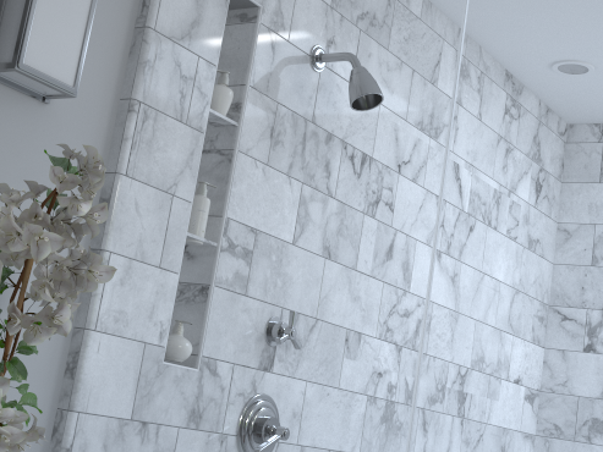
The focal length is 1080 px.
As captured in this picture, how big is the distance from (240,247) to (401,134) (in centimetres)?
124

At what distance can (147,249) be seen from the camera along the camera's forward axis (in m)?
5.48

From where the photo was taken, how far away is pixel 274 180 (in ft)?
18.9

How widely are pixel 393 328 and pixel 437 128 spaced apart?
52.4 inches

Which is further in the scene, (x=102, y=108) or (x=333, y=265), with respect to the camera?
(x=333, y=265)

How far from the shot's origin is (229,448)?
4916 mm

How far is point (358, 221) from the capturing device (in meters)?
5.78

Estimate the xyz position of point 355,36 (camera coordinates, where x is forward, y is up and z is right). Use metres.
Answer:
(6.33, 1.11, 0.31)

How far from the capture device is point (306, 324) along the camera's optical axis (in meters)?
5.37

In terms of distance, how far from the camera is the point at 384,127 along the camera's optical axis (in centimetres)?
612

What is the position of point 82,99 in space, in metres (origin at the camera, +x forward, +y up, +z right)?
(2.17, 0.26, -0.44)

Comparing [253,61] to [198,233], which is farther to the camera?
[253,61]

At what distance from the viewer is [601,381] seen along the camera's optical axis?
19.5ft

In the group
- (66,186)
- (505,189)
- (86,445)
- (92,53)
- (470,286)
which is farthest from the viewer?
(505,189)

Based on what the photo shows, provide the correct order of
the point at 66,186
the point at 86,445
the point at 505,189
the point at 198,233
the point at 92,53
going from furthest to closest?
1. the point at 505,189
2. the point at 198,233
3. the point at 86,445
4. the point at 92,53
5. the point at 66,186

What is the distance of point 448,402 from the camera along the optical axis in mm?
5559

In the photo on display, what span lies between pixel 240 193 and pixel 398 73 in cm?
130

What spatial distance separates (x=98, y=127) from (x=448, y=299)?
12.6 ft

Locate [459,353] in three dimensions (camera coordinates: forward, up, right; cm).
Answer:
(573, -66, 81)

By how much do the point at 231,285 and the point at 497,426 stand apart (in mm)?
1578

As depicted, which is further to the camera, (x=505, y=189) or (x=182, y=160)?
(x=505, y=189)

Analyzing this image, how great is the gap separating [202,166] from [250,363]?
1239mm

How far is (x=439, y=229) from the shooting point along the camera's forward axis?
19.7 ft
